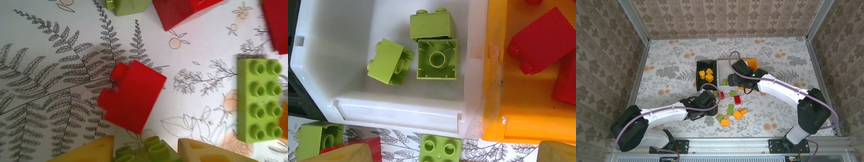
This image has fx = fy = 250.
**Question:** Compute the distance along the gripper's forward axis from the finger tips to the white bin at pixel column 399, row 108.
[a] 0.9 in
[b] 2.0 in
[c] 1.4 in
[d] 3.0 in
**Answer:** d

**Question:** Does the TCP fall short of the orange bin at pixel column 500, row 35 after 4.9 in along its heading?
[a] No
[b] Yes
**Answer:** a

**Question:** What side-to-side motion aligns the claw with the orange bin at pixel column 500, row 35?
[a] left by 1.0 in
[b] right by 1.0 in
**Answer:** b

